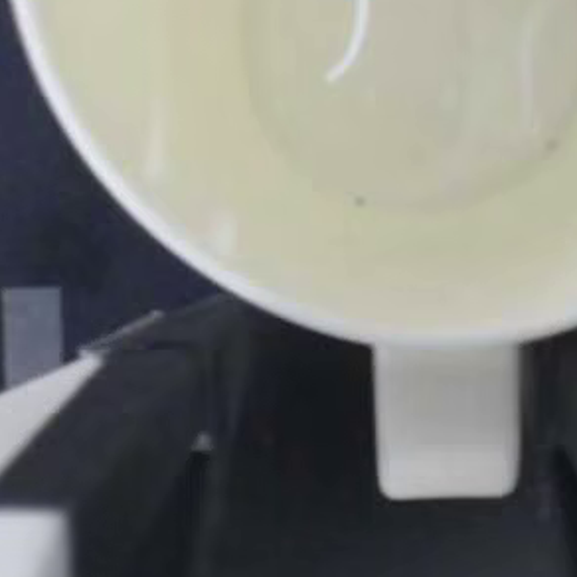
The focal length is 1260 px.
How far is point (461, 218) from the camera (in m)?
0.20
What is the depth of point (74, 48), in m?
0.12
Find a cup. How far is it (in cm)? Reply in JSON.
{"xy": [439, 95], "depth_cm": 20.1}
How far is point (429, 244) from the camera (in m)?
0.18
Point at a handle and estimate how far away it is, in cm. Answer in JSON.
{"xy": [447, 406], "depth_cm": 13.3}
